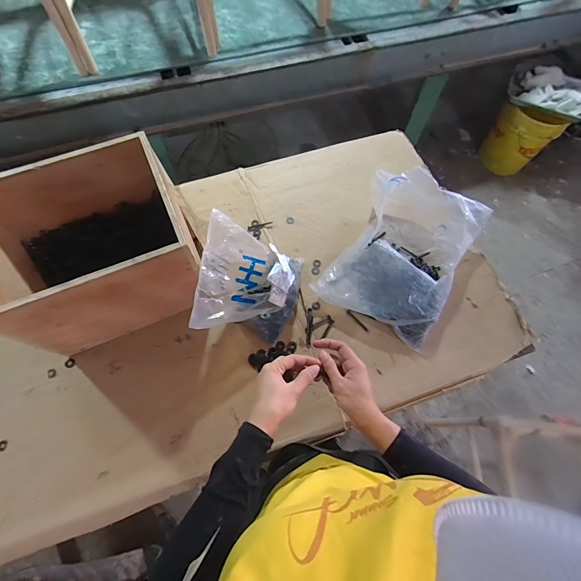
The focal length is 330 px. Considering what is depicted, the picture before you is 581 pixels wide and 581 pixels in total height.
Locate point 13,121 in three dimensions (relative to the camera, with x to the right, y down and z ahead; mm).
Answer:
(-969, -592, 1148)

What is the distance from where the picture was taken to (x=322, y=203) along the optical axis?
83.4cm

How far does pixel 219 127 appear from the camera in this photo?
69.31 inches

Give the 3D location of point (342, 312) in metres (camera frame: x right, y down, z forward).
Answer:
(0.112, 0.048, 0.712)

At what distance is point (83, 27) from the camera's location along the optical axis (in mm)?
1290

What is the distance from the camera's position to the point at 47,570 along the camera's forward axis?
107.7cm

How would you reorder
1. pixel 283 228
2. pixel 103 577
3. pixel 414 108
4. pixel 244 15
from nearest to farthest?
pixel 283 228
pixel 103 577
pixel 244 15
pixel 414 108

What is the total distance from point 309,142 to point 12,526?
2121mm

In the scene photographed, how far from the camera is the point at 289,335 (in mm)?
697

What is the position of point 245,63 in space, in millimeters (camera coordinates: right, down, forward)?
(-176, -880, 1271)

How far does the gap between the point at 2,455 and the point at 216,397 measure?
403 millimetres

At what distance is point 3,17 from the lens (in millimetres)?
1310

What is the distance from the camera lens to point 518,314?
67.6 centimetres

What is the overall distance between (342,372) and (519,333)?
41.9 cm

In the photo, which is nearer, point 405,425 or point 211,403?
point 211,403

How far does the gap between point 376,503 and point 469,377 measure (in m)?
0.483

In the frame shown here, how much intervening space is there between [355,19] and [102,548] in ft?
7.814

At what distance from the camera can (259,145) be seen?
6.575 ft

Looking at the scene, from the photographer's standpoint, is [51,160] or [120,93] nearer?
[51,160]

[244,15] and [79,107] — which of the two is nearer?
[79,107]

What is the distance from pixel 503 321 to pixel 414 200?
0.317 metres

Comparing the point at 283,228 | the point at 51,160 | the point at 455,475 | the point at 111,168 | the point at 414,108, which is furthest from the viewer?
the point at 414,108

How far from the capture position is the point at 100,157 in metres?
0.608
